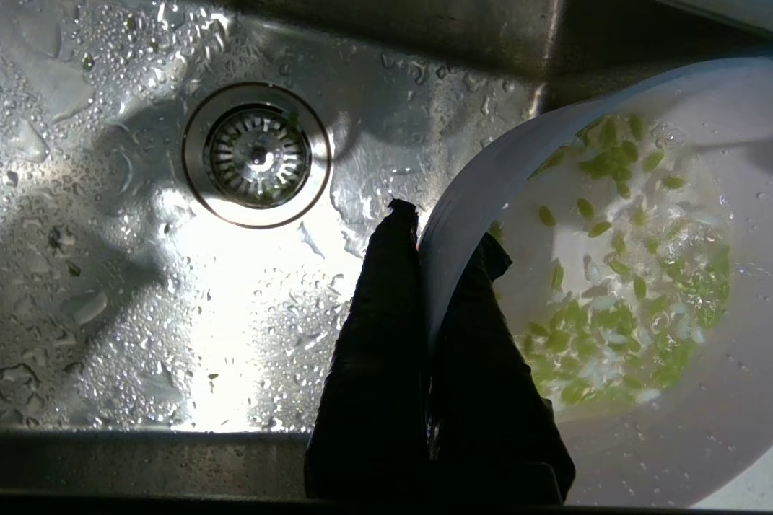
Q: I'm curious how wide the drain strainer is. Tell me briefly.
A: Probably around 11.5 centimetres.
